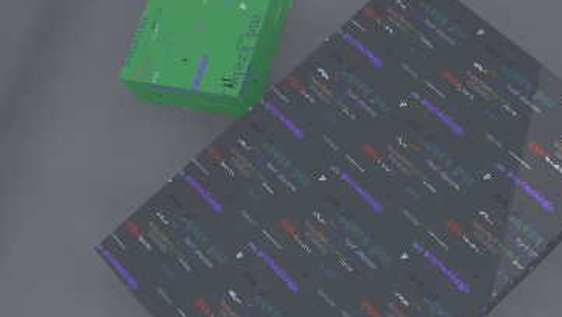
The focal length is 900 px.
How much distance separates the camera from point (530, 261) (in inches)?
17.89

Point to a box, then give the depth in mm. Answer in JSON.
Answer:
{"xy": [207, 38], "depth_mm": 521}

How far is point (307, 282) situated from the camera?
467 mm

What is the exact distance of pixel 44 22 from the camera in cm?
57.3

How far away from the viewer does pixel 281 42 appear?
0.55 metres

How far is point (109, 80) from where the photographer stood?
1.843 ft

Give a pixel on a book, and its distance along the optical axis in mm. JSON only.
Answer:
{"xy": [366, 218], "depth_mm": 475}

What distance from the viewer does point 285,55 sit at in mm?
550

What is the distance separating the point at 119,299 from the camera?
19.94 inches
